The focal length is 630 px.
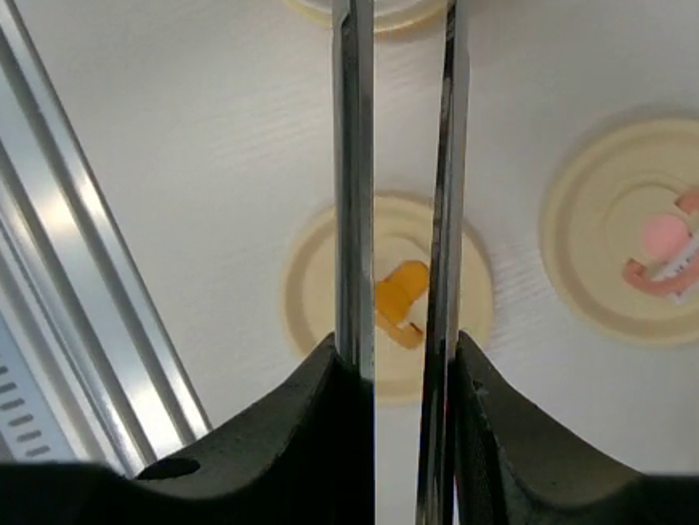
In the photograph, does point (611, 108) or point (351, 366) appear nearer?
point (351, 366)

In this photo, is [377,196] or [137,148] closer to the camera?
[377,196]

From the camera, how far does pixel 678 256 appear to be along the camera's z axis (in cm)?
29.4

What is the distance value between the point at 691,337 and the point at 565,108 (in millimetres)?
133

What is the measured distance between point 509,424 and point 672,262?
0.817 feet

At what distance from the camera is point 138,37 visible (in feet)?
1.111

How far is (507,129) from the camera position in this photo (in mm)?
313

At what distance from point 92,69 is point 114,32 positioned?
2.4 cm

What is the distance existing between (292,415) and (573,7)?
0.274 m

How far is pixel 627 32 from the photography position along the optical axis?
0.291m

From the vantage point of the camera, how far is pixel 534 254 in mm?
327

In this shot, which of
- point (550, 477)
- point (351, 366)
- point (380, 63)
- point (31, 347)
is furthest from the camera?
point (31, 347)

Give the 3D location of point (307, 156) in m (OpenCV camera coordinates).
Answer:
(-0.022, -0.056, 0.337)

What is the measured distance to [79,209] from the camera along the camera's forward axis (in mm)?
369

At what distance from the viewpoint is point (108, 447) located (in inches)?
15.90

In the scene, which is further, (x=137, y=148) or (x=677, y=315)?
(x=137, y=148)

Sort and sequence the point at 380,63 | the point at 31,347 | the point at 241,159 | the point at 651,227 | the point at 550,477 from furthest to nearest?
the point at 31,347 → the point at 241,159 → the point at 380,63 → the point at 651,227 → the point at 550,477

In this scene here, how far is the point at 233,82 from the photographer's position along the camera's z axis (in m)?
0.335

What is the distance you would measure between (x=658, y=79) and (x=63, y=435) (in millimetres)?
399

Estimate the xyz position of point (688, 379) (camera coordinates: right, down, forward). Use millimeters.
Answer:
(186, 64, 327)

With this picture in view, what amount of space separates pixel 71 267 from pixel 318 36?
195 mm

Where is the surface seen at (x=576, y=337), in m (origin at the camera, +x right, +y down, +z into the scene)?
(0.124, 0.041, 0.333)

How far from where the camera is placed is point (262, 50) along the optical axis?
32.8 centimetres
